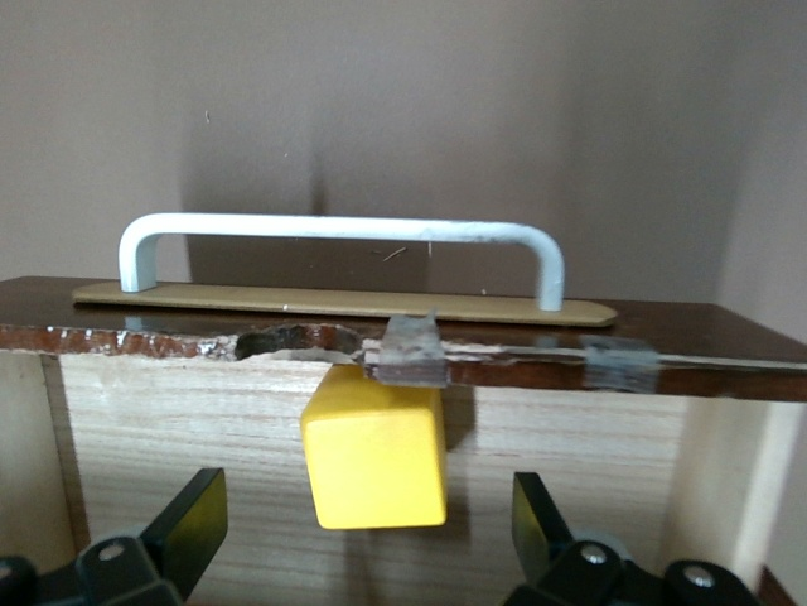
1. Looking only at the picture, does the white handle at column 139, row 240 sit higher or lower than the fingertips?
Higher.
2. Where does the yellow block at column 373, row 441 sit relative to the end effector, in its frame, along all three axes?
Left 0.2 centimeters / up 0.5 centimeters / forward 2.3 centimeters.
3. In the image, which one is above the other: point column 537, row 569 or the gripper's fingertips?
The gripper's fingertips.
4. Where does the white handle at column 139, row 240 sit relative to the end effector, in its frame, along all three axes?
Left 9.3 centimeters / up 8.1 centimeters / forward 3.5 centimeters.
